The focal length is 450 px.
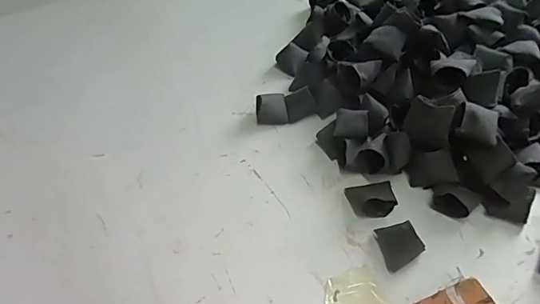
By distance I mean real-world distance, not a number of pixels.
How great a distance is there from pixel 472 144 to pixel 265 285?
0.755 ft

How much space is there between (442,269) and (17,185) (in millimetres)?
448

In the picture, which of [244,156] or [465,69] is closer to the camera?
[465,69]

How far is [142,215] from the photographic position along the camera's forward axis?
45.9 cm

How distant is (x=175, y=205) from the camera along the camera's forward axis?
466 mm

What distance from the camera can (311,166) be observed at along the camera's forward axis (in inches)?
19.30

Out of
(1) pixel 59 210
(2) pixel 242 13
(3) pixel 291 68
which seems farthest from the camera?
(2) pixel 242 13

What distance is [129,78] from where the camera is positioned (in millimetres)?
670

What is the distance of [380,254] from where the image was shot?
1.358 feet

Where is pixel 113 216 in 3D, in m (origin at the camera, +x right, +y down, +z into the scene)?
(-0.159, 0.065, 0.460)

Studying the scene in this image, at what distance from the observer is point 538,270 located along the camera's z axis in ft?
1.296

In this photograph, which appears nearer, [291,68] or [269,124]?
[269,124]

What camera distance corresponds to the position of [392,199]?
43.7cm

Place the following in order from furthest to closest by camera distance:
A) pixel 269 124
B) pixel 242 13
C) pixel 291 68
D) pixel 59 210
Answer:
pixel 242 13, pixel 291 68, pixel 269 124, pixel 59 210

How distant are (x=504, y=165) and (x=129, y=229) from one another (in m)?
0.362

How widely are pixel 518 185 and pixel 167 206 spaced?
0.340 meters

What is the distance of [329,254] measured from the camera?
16.46 inches

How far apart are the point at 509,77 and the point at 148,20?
1.812 ft

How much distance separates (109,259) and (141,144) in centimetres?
14.5

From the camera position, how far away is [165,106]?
1.877 feet

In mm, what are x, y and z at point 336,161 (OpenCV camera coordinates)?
(72, 10, 490)

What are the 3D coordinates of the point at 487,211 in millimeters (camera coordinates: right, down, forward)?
(209, 57, 435)

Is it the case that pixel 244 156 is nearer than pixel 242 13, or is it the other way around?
pixel 244 156
